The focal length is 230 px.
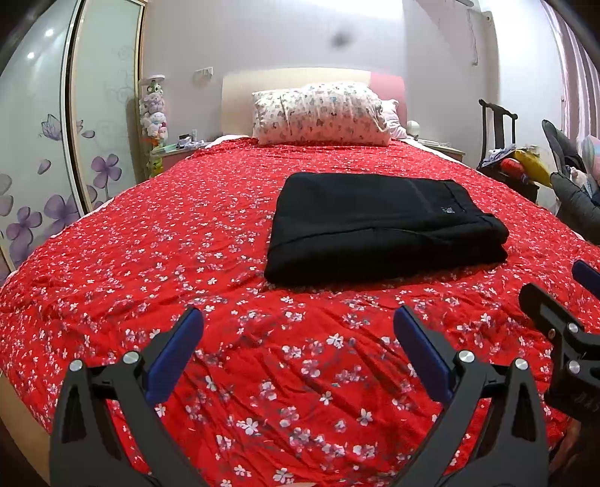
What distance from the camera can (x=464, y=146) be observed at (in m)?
1.694

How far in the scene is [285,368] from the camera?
0.123 m

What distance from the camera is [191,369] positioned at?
0.121m

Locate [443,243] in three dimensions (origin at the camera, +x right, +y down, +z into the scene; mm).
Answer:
(149, -2, 204)

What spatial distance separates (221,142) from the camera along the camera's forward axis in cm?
136.4

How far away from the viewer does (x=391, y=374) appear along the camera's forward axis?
0.373 ft

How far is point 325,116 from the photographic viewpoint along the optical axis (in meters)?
1.031

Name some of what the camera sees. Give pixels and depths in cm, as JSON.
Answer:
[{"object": "black pants", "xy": [386, 228], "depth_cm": 21.8}, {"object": "pillow", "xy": [319, 112], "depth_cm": 102.6}, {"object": "red floral bedspread", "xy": [149, 262], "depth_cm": 25.4}]

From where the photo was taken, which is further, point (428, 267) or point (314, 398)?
point (428, 267)

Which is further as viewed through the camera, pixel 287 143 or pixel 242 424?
pixel 287 143

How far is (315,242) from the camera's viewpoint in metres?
0.212

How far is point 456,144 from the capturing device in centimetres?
169.6

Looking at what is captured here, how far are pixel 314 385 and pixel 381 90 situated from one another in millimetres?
2028

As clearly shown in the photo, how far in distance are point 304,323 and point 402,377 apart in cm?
7.5

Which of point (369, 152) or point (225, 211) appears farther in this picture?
point (369, 152)

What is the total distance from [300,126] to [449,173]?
0.743 m

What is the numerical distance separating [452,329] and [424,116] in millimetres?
2172

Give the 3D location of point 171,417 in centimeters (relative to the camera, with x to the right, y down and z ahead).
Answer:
(-7.5, 10.1, 9.0)
